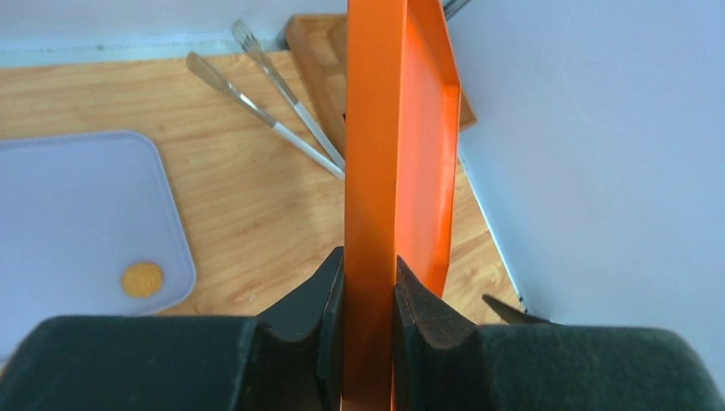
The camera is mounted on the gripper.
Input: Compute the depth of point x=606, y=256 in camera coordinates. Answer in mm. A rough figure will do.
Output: 718 millimetres
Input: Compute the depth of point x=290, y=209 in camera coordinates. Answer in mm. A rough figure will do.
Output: 557 millimetres
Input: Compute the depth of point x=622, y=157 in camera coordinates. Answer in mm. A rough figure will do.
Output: 644 millimetres
